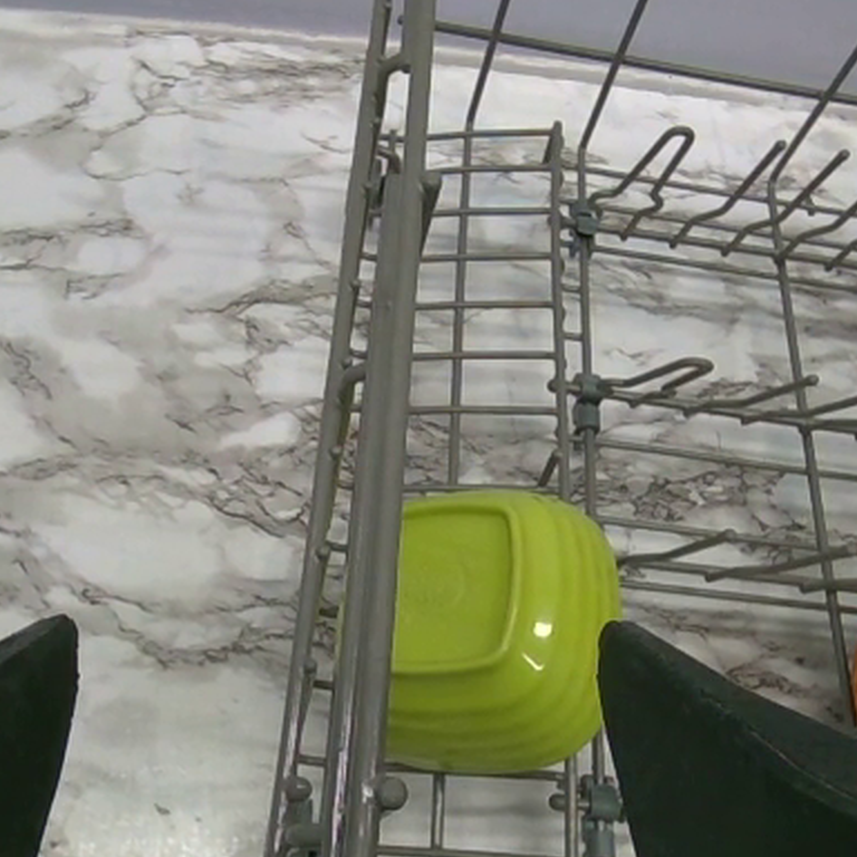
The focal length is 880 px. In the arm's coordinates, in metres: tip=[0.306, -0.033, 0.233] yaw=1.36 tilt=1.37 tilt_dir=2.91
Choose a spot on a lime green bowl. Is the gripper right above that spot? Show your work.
Lime green bowl: pixel (509, 592)
Where the gripper would land: (294, 845)
Error right in the image ~ 0.061 m
Error up in the image ~ 0.058 m
Image right, in the arm's axes = (cos(yaw), sin(yaw)) = (cos(1.36), sin(1.36)) = (0.209, 0.978)
Image up, in the arm's axes = (-sin(yaw), cos(yaw)) = (-0.978, 0.209)
Move = error right * image right + error up * image up = 0.061 * (0.209, 0.978) + 0.058 * (-0.978, 0.209) = (-0.044, 0.072) m
Target = tip + move = (0.306, -0.033) + (-0.044, 0.072) = (0.262, 0.039) m
Distance to move = sqrt((-0.044)**2 + 0.072**2) = 0.084 m
Lined up (within 0.02 m)? 0.084 >= 0.02, so no
